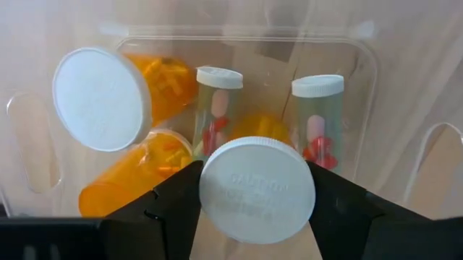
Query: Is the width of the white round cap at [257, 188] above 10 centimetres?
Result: no
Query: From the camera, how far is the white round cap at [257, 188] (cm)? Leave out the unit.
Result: 8.9
